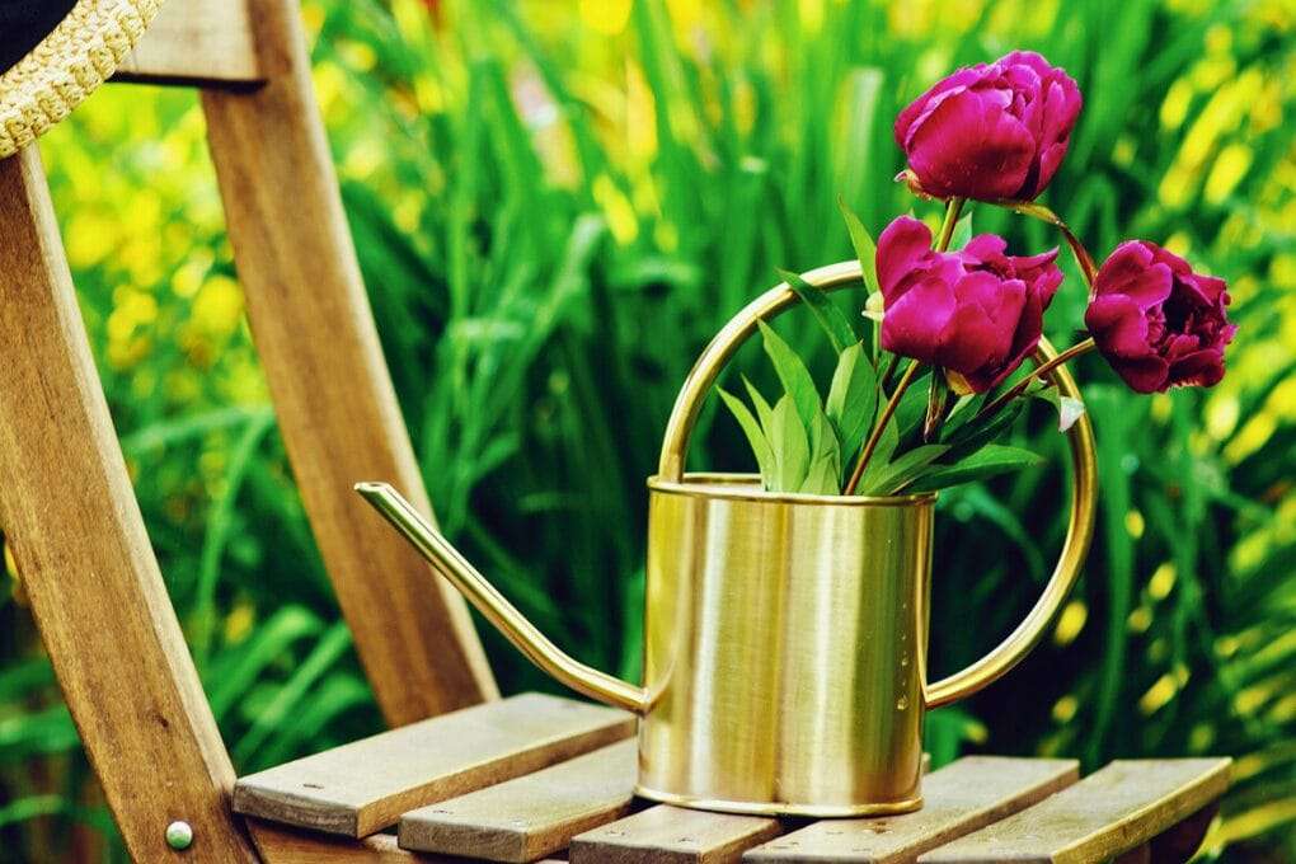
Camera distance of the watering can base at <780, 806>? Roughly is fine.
The depth is 1017 mm.
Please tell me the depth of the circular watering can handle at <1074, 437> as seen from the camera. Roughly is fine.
1064 mm.
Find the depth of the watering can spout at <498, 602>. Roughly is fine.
I'd say 1067 mm.
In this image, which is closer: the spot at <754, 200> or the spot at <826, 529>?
The spot at <826, 529> is closer.
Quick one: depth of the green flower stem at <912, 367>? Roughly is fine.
I'd estimate 992 mm.
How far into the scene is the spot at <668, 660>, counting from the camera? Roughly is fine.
Depth: 1038 mm.
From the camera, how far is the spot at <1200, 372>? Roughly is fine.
Roughly 959 mm.
